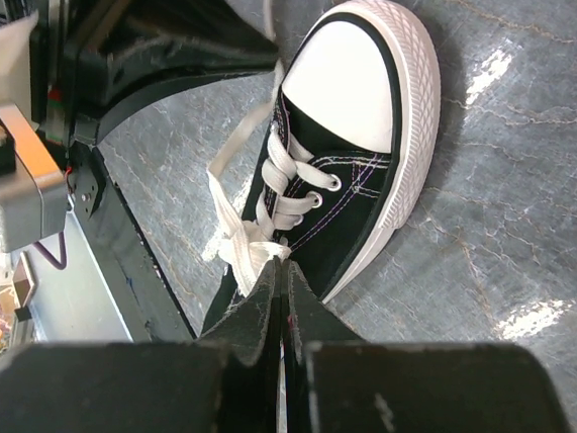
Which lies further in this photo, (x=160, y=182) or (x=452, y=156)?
(x=160, y=182)

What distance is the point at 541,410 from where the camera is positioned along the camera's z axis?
0.031 m

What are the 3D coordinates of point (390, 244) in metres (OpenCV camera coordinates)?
(0.055, 0.015, 0.214)

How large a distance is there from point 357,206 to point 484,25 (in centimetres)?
9.5

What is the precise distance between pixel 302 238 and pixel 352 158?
57mm

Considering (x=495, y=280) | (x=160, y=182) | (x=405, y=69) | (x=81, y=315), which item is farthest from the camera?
(x=81, y=315)

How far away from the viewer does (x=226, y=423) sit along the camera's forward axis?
0.039 meters

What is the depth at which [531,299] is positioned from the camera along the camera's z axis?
0.171 meters

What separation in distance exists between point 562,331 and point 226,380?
178 mm

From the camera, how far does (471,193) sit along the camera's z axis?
181 millimetres

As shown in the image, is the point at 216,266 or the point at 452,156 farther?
the point at 216,266

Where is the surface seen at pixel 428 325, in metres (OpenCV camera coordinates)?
(0.073, 0.057, 0.206)

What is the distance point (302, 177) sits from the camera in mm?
194

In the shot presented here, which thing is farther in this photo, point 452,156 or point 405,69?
point 452,156

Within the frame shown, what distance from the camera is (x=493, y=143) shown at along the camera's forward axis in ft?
0.563

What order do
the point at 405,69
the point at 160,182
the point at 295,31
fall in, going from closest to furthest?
the point at 405,69 < the point at 295,31 < the point at 160,182

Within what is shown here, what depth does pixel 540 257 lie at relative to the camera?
0.545 ft

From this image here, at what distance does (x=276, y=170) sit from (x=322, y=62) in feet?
0.177

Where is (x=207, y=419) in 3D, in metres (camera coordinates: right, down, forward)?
(-0.006, 0.016, 0.031)

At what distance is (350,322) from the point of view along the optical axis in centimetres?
24.1

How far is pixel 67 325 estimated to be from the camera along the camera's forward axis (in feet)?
2.068

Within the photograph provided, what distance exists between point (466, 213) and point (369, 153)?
5.6 cm

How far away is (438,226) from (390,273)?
1.53 inches
